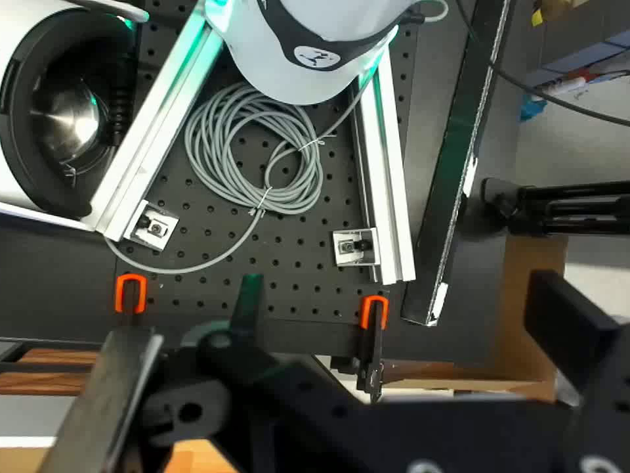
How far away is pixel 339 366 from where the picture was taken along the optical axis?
60.9 cm

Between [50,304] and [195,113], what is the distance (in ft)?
0.80

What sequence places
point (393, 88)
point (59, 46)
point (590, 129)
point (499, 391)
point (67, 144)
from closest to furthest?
point (59, 46)
point (67, 144)
point (393, 88)
point (499, 391)
point (590, 129)

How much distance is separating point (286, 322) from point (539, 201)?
12.74 inches

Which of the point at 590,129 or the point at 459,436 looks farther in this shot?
the point at 590,129

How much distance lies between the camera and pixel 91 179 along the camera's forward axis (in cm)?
48.5

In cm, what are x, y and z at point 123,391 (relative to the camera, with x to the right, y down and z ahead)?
(-3.7, 3.0, 9.3)

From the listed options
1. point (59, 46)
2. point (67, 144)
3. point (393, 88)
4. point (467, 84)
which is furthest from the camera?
point (467, 84)

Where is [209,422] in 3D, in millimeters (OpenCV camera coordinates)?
(-23, 40, 103)

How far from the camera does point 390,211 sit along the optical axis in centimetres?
53.6

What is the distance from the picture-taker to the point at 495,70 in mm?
568

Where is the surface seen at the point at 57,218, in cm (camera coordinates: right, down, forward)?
(-22.8, -1.6, 42.9)

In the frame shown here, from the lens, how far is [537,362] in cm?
103.2

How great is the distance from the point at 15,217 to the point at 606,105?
5.199 feet

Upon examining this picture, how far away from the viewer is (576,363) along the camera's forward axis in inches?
5.06

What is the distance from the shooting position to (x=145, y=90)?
48.8 cm

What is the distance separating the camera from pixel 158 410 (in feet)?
0.32

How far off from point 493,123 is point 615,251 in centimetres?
110.1

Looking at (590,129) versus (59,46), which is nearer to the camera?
(59,46)

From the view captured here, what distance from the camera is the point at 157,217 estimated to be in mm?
498

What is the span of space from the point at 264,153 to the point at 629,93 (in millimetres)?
1442

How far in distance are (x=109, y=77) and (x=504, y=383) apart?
0.92m

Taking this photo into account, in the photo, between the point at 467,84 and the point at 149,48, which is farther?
the point at 467,84
